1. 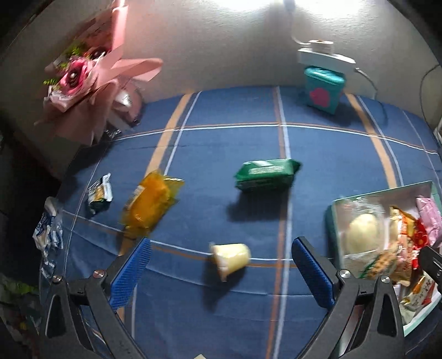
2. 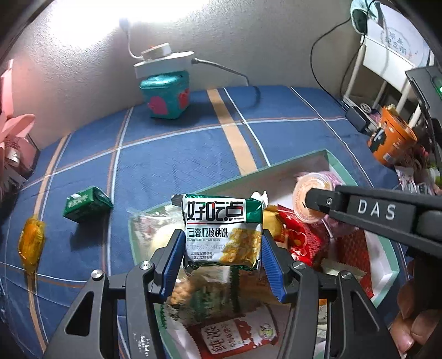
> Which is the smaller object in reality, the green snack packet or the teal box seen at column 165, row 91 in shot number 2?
The green snack packet.
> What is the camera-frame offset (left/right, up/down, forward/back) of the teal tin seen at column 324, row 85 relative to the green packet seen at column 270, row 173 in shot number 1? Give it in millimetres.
Right 134 mm, up 175 mm, forward 32 mm.
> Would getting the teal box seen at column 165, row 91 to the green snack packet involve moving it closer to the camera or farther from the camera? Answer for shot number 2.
Closer.
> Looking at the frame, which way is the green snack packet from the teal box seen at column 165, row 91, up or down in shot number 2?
Down.
